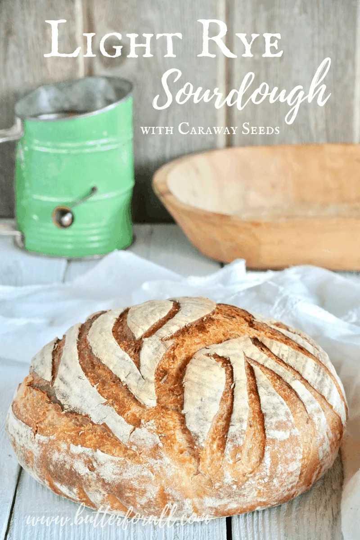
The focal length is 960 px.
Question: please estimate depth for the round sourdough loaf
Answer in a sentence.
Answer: The z-distance from the camera to the round sourdough loaf is 675 mm.

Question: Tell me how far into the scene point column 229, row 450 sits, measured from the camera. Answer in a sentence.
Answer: Looking through the camera, point column 229, row 450 is about 661 mm away.

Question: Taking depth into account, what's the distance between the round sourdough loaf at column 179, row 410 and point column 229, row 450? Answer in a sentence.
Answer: The real-world distance between the round sourdough loaf at column 179, row 410 and point column 229, row 450 is approximately 45 mm.

